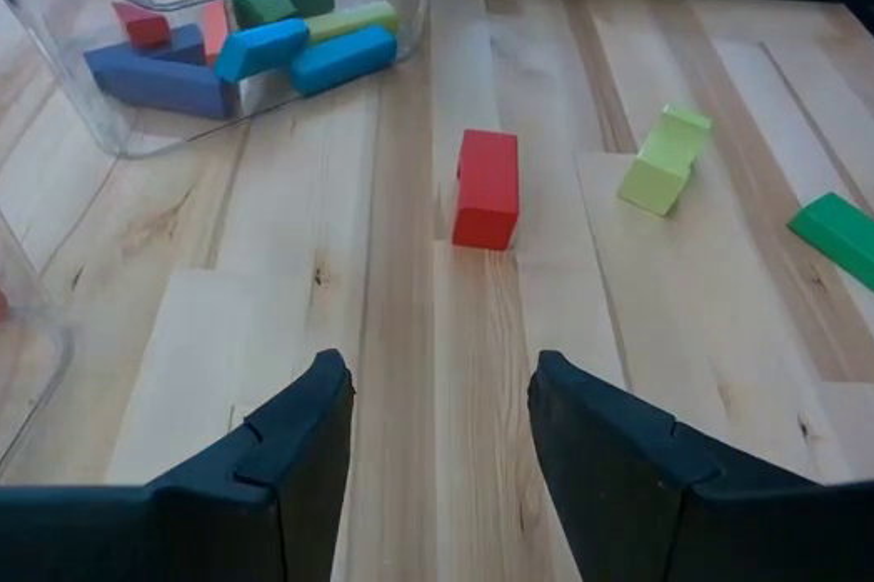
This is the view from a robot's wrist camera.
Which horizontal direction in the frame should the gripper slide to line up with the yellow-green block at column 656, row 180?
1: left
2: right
2
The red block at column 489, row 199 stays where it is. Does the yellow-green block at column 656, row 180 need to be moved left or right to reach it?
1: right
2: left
2
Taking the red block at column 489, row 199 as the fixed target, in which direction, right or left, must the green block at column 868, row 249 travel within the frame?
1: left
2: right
1
